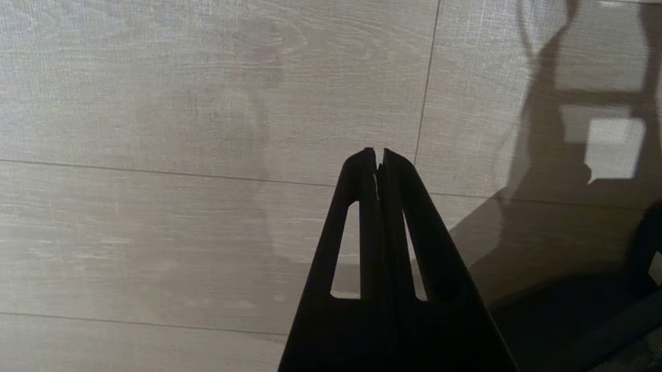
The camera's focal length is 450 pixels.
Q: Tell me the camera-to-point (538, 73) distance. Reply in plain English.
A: Approximately 412 mm.
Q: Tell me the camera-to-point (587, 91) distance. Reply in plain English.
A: I'd say 417 mm.
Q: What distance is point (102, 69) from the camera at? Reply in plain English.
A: Depth: 426 mm.
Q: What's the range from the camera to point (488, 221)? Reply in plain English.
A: 474 mm from the camera.
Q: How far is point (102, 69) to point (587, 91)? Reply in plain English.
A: ~457 mm
